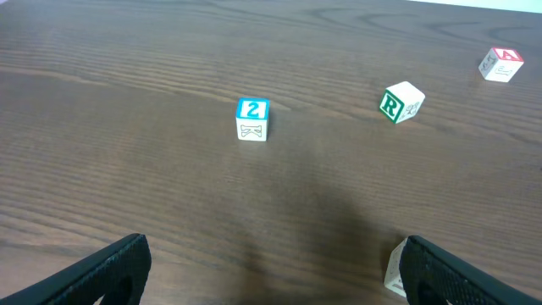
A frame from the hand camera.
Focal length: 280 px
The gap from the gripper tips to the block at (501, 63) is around 401 mm.
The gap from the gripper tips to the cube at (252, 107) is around 186 mm.
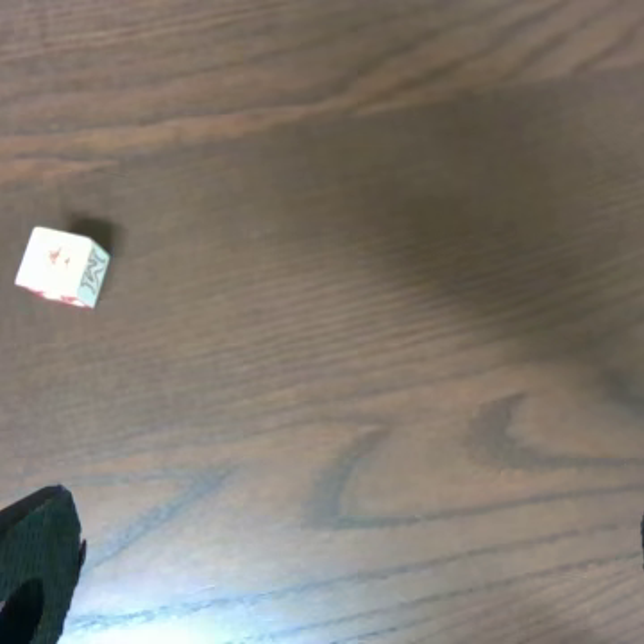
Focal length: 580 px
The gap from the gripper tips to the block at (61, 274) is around 242 mm.
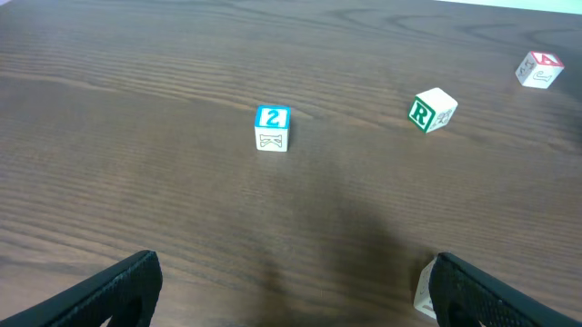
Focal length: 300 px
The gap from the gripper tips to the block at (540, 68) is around 401 mm.
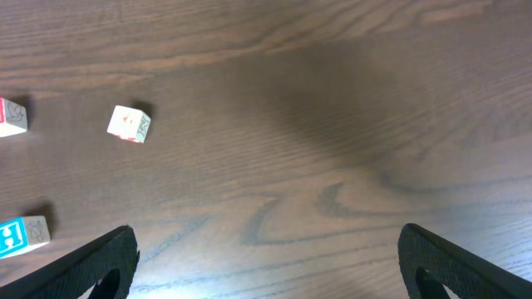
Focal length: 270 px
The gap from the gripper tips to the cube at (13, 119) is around 335 mm.
